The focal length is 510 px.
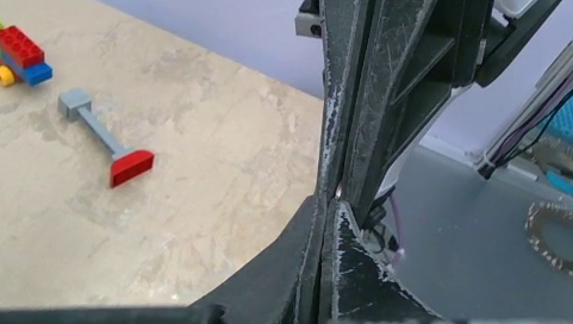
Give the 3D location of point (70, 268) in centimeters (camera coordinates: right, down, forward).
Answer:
(-24.8, 12.3, 64.4)

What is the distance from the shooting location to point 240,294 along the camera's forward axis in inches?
3.26

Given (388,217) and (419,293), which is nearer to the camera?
(419,293)

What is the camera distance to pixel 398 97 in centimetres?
15.7

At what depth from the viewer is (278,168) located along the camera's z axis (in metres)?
0.824

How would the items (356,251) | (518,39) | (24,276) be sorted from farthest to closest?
1. (24,276)
2. (518,39)
3. (356,251)

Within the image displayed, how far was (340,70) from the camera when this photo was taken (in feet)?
0.495

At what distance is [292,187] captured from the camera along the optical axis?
80.8 cm

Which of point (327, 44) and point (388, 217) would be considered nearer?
point (327, 44)

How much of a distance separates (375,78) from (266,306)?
0.089 m

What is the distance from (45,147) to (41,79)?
102 millimetres

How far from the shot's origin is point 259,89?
919 mm

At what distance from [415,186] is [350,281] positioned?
32.21 inches

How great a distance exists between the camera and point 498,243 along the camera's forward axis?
33.45 inches

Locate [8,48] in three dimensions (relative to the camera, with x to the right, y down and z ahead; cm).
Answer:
(-37.6, -15.7, 74.0)

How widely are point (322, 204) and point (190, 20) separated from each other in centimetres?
86.3

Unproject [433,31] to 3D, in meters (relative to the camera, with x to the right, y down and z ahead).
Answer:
(0.052, -0.047, 0.175)

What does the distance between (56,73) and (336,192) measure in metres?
0.765

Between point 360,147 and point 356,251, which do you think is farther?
point 360,147

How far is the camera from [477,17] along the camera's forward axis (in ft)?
0.570

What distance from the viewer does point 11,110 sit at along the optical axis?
2.464 ft

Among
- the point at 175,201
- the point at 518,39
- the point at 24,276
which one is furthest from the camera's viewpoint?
the point at 175,201

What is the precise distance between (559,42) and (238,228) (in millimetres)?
569
